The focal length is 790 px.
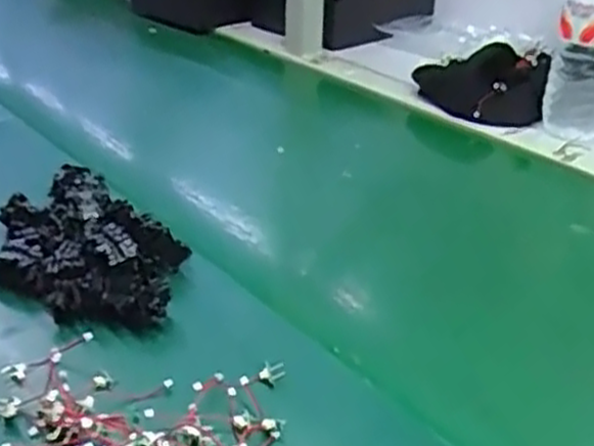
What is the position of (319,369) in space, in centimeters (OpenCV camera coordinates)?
(1.4, 9.5, 52.1)

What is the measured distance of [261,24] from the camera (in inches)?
50.08

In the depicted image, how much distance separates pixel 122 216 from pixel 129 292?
10.1cm

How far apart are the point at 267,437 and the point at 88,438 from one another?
0.104m

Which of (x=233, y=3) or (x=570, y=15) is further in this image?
(x=233, y=3)

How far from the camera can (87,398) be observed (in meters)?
0.482

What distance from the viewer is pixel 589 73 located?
2.854ft

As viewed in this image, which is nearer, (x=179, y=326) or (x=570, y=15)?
(x=179, y=326)

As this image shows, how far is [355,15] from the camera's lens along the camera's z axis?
3.799 ft

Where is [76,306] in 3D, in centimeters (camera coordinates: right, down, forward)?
(-15.7, 6.0, 55.3)

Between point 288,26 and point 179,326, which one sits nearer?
point 179,326

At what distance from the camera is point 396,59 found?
124.6 centimetres

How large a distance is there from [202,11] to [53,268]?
2.554 feet

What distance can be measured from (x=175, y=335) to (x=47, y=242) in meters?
0.136

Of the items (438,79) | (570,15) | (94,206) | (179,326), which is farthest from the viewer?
(438,79)

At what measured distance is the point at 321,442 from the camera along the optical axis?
0.469m

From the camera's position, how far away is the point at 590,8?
0.853 meters

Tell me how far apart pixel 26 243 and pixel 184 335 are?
0.518ft

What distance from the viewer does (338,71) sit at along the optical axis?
3.676 feet

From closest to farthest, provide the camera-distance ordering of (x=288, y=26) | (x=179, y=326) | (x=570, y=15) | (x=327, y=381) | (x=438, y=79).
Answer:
(x=327, y=381)
(x=179, y=326)
(x=570, y=15)
(x=438, y=79)
(x=288, y=26)

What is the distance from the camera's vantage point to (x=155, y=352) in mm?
535

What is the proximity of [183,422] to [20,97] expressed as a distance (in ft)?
1.983

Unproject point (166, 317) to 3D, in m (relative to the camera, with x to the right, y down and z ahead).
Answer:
(-0.093, 0.067, 0.556)
